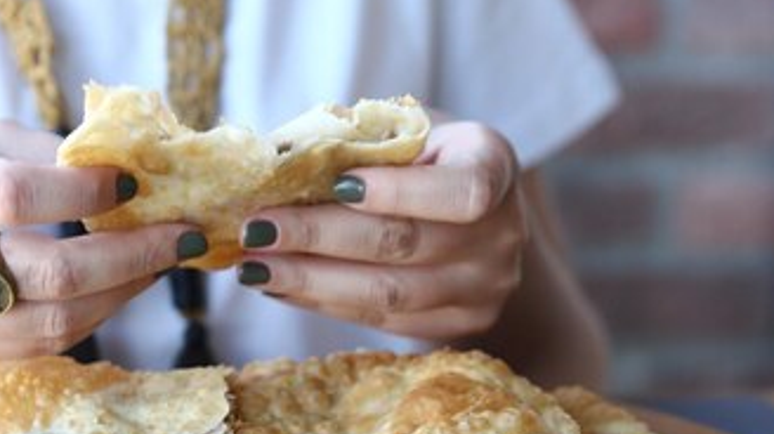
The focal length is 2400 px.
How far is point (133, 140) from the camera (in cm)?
72.2
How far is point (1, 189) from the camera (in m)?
0.728
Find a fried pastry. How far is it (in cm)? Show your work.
Position in the image: (227, 161)
Opposite edges: (62, 161), (421, 147)
Size in the image = √((421 − 62)² + (161 − 147)²) = 359 px
Real size ≈ 11.2 cm
Distance = focal length × real size / size in the image = 2400 × 11.2 / 359 = 74.9 cm
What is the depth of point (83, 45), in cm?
103.6
